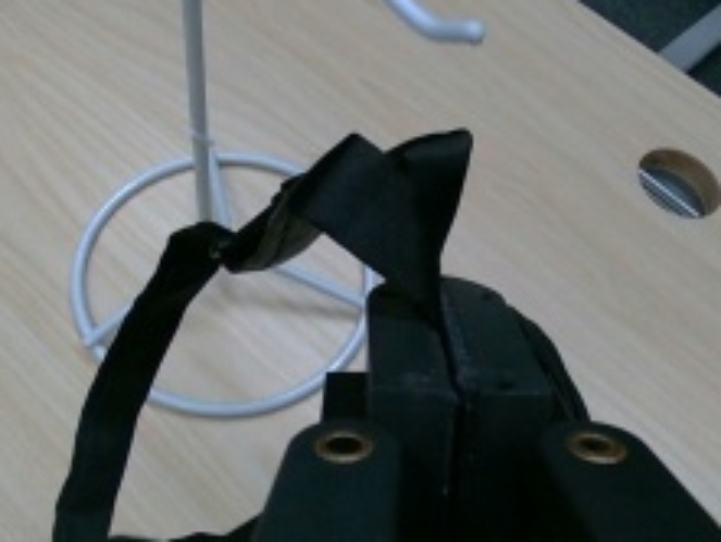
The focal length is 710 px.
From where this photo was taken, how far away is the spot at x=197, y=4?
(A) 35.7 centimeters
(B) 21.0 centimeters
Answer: B
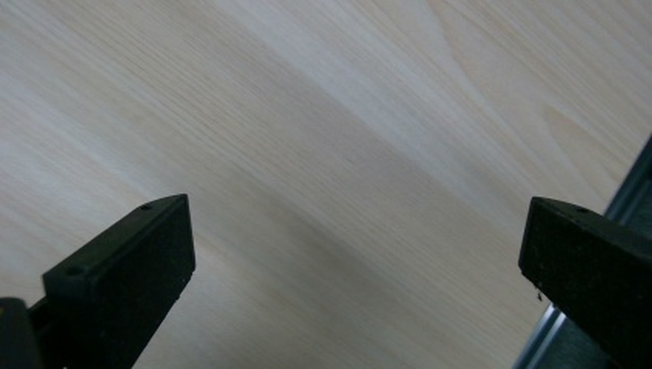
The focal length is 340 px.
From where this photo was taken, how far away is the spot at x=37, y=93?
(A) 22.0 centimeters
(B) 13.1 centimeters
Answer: B
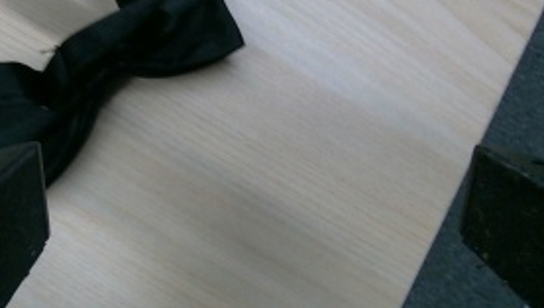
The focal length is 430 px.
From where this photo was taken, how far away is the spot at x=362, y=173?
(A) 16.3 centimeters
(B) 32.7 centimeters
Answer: A
